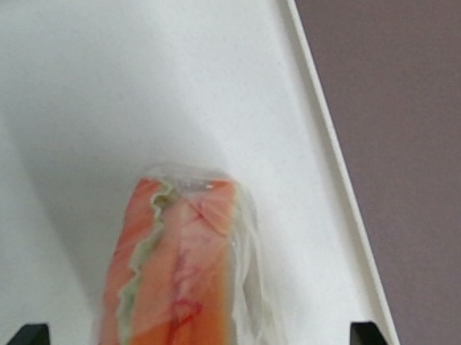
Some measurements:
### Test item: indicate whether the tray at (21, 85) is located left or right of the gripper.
left

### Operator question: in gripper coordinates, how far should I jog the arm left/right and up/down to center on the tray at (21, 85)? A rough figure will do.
left 0.09 meters and up 0.07 meters

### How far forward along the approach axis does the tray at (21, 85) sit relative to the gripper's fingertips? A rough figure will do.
~0.09 meters

